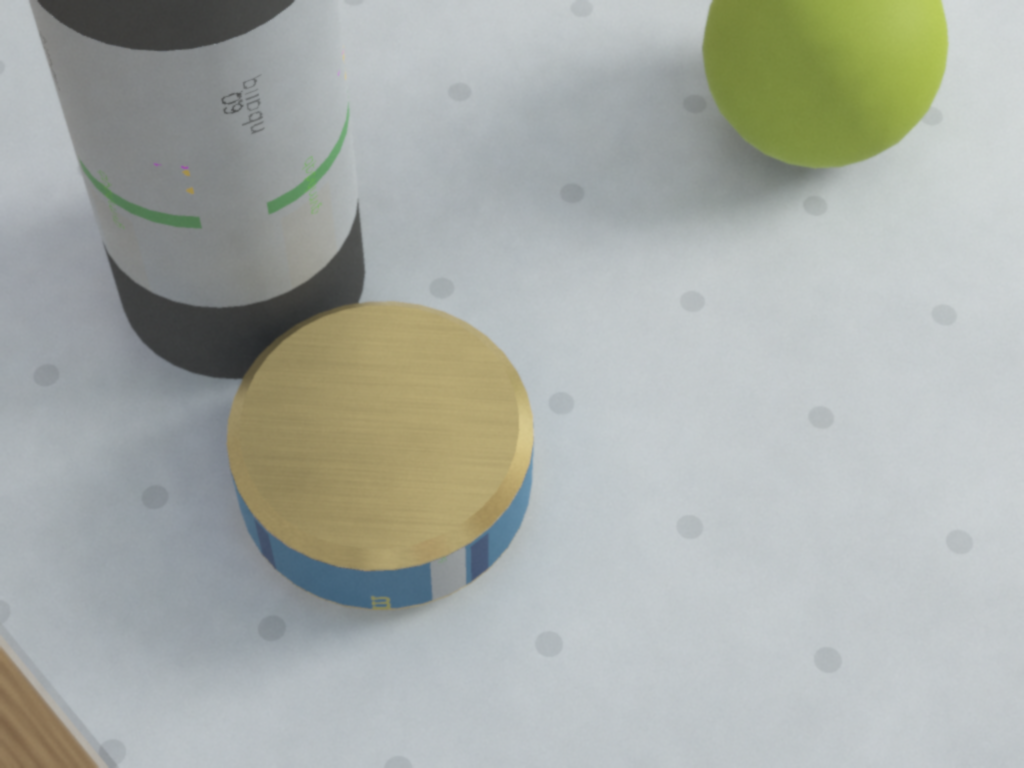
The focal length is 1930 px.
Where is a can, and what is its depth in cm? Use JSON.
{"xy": [382, 454], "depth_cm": 52.6}
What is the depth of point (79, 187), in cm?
61.4
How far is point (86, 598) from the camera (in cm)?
54.1
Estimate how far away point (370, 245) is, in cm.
60.3
